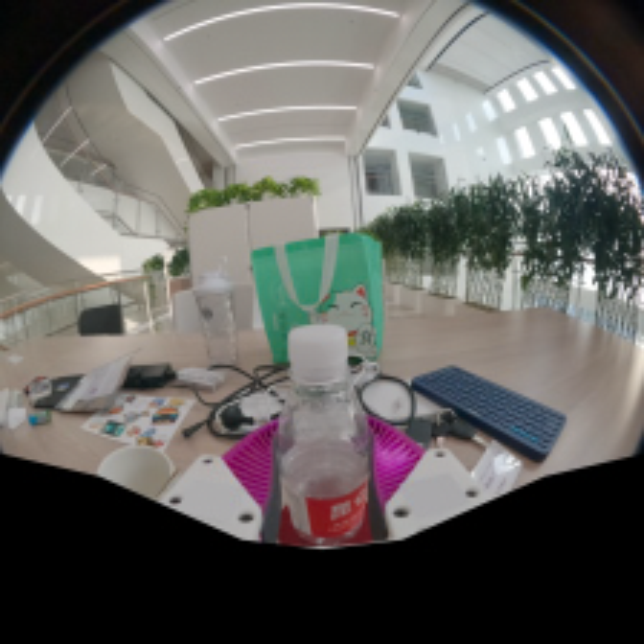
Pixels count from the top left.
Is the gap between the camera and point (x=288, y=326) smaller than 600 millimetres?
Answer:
Yes
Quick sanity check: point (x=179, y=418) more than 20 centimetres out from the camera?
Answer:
Yes
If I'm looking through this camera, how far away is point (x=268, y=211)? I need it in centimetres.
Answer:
About 265.0 centimetres
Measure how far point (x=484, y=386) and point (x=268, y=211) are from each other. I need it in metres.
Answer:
About 2.872 metres
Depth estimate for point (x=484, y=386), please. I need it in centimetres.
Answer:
About 24.0 centimetres
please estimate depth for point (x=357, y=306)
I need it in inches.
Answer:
About 15.2 inches
